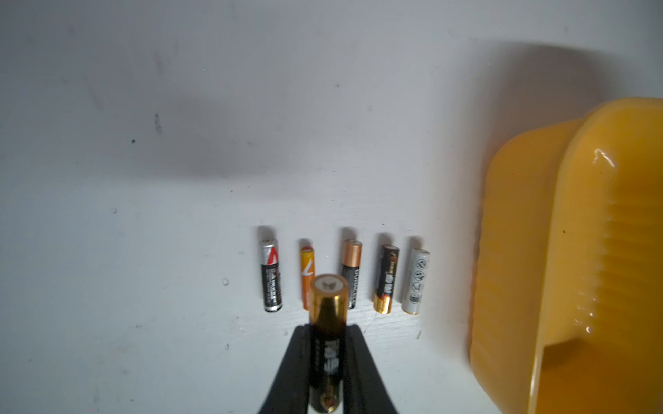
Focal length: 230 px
how much left or right till im lined up with the silver battery at (418, 268)
1) right by 0.070 m 2) left by 0.070 m
1) right by 0.070 m

I want to know how far the silver battery at (418, 268) is from the camera.
1) 0.697 m 2) 0.446 m 3) 0.182 m 4) 0.285 m
3) 0.182 m

Teleop check — nudging the hand 0.12 m forward, would it still be short of the black-and-copper battery at (383, 299)?
1) No 2) Yes
1) No

depth from camera for the copper-and-black battery at (328, 308)
1) 0.078 m 2) 0.055 m
1) 0.078 m

From the hand camera, give the copper-and-black battery at (328, 308)'s vertical offset from the gripper centerline.
1) down by 0.023 m 2) up by 0.023 m
2) up by 0.023 m

Relative to the gripper, is the black-and-copper battery at (383, 299) on the left?
1) Yes 2) No
2) No

